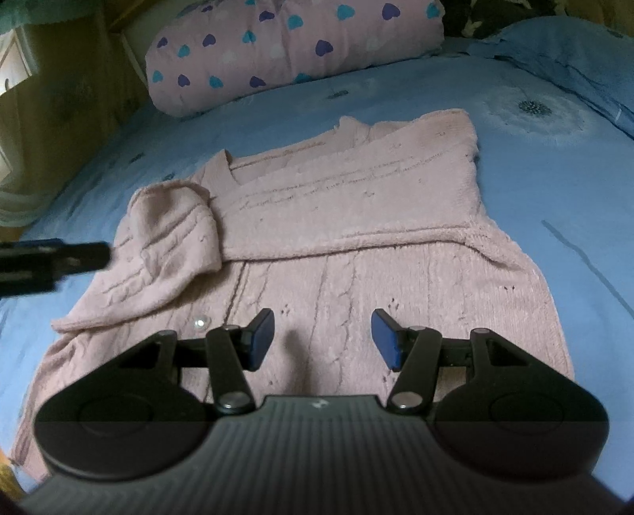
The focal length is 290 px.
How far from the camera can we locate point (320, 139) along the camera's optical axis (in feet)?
1.185

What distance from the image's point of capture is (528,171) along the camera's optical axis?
0.216 meters

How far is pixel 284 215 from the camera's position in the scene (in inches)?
10.21

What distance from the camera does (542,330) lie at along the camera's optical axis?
0.120m

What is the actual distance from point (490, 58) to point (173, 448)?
2.606ft

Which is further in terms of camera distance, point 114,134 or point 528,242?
point 114,134

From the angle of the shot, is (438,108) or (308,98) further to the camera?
(308,98)

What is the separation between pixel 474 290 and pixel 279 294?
0.130m

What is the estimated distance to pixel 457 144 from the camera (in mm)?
237

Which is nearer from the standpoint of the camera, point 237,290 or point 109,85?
point 237,290

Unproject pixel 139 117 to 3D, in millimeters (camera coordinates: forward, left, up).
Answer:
(1160, 903, 625)

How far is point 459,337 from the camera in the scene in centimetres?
13.8

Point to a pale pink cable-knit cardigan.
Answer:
(357, 246)

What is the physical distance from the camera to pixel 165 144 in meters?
0.688

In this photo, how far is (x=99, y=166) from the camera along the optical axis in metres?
0.861

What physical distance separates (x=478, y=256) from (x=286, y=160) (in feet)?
0.852

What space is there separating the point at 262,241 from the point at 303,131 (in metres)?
0.249

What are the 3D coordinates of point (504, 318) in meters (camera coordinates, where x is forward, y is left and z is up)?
(0.136, -0.100, -0.041)
